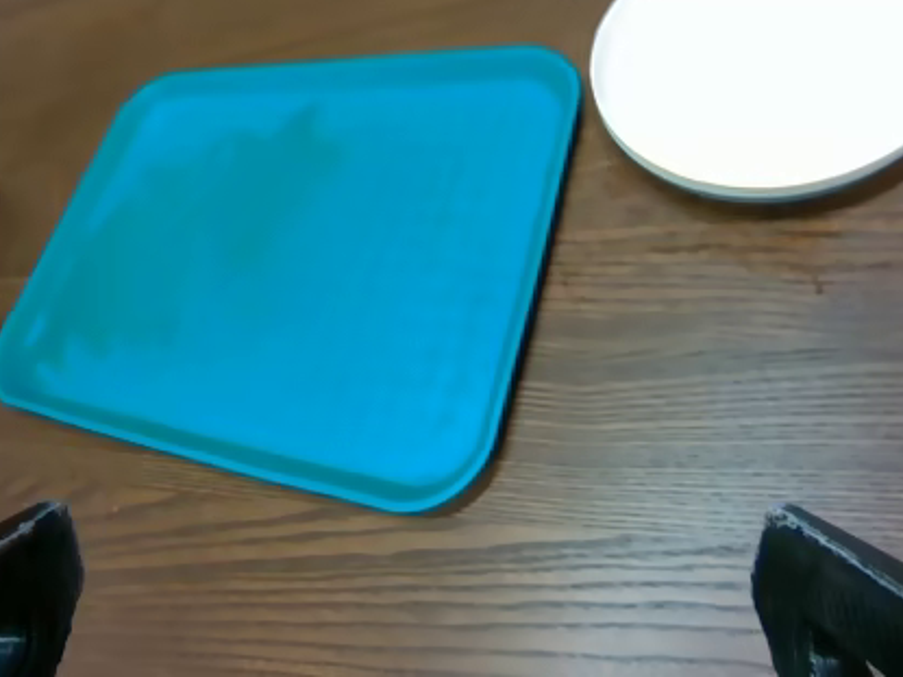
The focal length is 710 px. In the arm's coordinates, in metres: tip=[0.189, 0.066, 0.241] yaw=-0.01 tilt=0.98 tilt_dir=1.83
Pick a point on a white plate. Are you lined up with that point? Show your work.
White plate: at (784, 57)
Where the gripper would land if lowered straight down: (632, 629)
Offset right in the image ≈ 0.120 m
Offset up in the image ≈ 0.283 m
Image right, in the arm's axes = (cos(yaw), sin(yaw)) = (cos(-0.01), sin(-0.01)) = (1.000, -0.010)
Image up, in the arm's axes = (-sin(yaw), cos(yaw)) = (0.010, 1.000)
Move = offset right × image right + offset up × image up = 0.120 × (1.000, -0.010) + 0.283 × (0.010, 1.000) = (0.123, 0.282) m
Goal = tip + move = (0.189, 0.066) + (0.123, 0.282) = (0.312, 0.348) m
Length of the move = √(0.123² + 0.282²) = 0.308 m
Lined up (within 0.02 m)? 0.308 ≥ 0.02, so no
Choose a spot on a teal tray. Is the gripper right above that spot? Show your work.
Teal tray: at (268, 321)
Where the gripper would land if lowered straight down: (632, 629)
Offset right in the image ≈ -0.206 m
Offset up in the image ≈ 0.181 m
Image right, in the arm's axes = (cos(yaw), sin(yaw)) = (cos(-0.01), sin(-0.01)) = (1.000, -0.010)
Image up, in the arm's axes = (-sin(yaw), cos(yaw)) = (0.010, 1.000)
Move = offset right × image right + offset up × image up = -0.206 × (1.000, -0.010) + 0.181 × (0.010, 1.000) = (-0.204, 0.183) m
Goal = tip + move = (0.189, 0.066) + (-0.204, 0.183) = (-0.015, 0.249) m
Length of the move = √((-0.204)² + 0.183²) = 0.274 m
Lined up (within 0.02 m)? 0.274 ≥ 0.02, so no
